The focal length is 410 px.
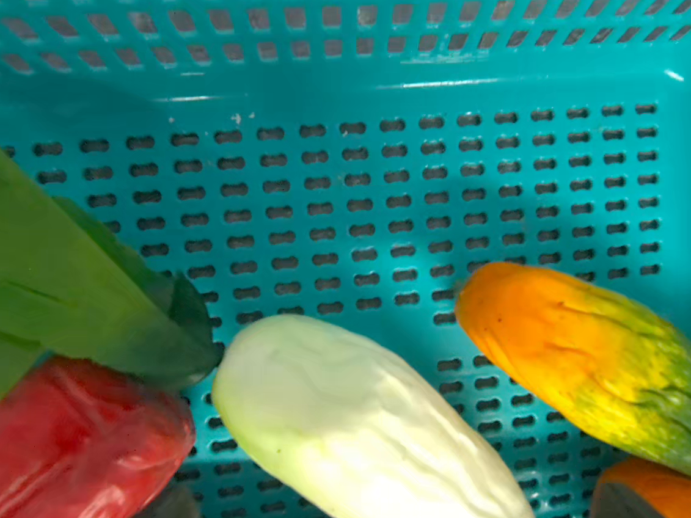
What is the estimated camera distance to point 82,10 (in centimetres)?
12.1

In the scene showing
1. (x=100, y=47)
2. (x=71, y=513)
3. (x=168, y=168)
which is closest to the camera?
(x=71, y=513)

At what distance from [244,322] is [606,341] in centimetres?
12.7

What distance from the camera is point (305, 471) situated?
0.364ft

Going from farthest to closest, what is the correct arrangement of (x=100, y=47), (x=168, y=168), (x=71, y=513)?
(x=168, y=168), (x=100, y=47), (x=71, y=513)

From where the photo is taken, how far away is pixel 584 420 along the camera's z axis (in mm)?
122

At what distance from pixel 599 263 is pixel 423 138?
8.8 cm

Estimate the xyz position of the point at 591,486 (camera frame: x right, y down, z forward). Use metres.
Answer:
(0.108, 0.094, 0.166)

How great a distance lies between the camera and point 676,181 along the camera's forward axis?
0.529 feet

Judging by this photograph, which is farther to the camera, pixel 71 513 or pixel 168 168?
pixel 168 168

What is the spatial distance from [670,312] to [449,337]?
0.099 metres

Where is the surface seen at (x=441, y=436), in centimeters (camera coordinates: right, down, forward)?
(2.9, 5.0, 11.8)

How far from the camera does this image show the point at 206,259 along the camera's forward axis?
159 millimetres

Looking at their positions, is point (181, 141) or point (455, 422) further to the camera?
point (181, 141)

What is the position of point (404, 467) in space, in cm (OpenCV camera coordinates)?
(1.7, 5.5, 11.2)

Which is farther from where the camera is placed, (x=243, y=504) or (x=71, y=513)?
(x=243, y=504)

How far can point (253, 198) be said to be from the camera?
158 mm

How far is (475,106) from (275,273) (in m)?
0.098

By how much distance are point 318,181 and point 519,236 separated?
8.3cm

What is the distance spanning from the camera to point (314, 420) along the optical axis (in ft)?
0.369

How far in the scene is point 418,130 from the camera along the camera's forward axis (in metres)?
0.158

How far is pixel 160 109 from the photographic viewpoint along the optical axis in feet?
0.511

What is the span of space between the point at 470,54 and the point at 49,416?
0.164m
